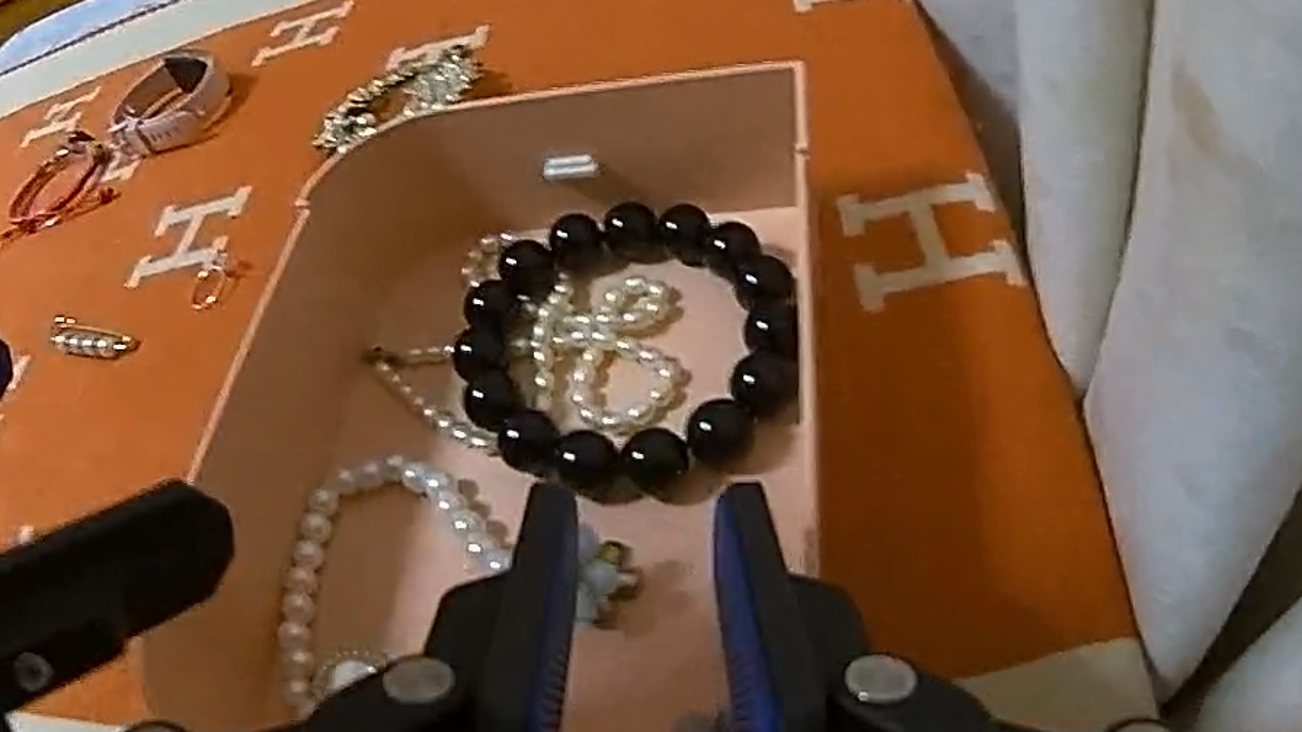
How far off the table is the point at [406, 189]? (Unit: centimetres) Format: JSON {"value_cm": 3}
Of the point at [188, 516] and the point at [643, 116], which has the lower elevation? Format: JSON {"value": "point at [643, 116]"}
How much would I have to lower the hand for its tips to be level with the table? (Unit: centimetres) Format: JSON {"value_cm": 6}
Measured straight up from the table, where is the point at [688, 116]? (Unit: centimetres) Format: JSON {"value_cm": 4}
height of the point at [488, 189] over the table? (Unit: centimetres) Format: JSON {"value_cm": 2}
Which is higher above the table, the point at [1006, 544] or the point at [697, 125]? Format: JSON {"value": "point at [697, 125]"}
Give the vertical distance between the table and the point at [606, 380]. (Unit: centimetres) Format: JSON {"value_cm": 0}
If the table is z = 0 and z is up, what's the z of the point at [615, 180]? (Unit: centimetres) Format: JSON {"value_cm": 2}
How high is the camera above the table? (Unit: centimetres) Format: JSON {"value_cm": 17}
